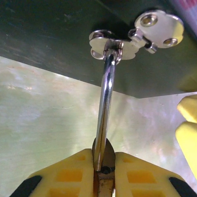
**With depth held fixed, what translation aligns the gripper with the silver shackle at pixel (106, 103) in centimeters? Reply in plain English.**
Depth aside, aligning with the silver shackle at pixel (106, 103) needs a move of 0.1 cm right and 3.8 cm up.

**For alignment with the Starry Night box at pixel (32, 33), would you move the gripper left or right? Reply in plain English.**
To center on the Starry Night box at pixel (32, 33), the arm must translate left.

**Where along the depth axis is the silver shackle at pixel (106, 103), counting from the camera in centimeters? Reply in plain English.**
The silver shackle at pixel (106, 103) sits 6.7 cm from the camera.

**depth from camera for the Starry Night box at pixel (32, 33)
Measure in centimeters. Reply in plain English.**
Seen from the camera, the Starry Night box at pixel (32, 33) lies at a depth of 6.7 cm.

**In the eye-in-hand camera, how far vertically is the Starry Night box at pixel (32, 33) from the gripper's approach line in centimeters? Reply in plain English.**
Seen from the wrist camera, the Starry Night box at pixel (32, 33) sits off the gripper axis vertically, at 6.3 cm up.

